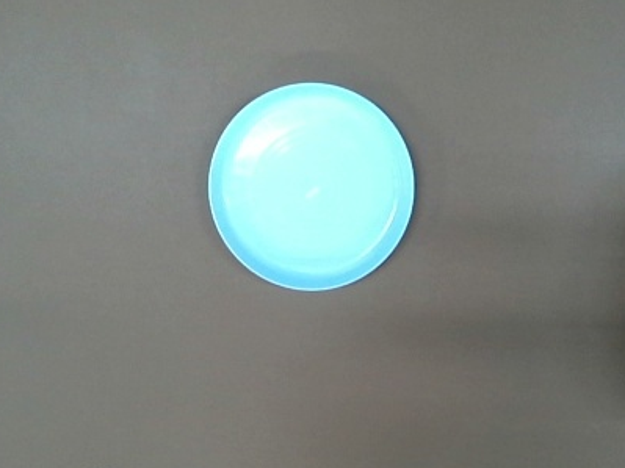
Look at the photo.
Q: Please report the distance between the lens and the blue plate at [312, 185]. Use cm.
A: 56.5 cm
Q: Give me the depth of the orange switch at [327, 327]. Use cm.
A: orange switch not visible
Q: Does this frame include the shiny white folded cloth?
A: no
